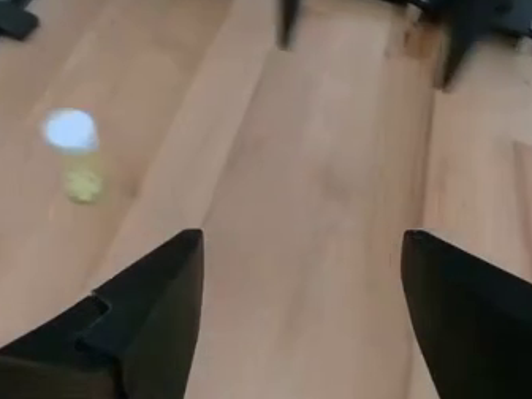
> How much do the fingers need to go left or right to get in line with the small bottle at pixel 72,133?
Options: 4.4 inches to the right | 4.4 inches to the left
4.4 inches to the left
> What advance is still needed to bring the fingertips level with the small bottle at pixel 72,133?
Options: 6.6 inches | 3.4 inches | 12.9 inches
6.6 inches
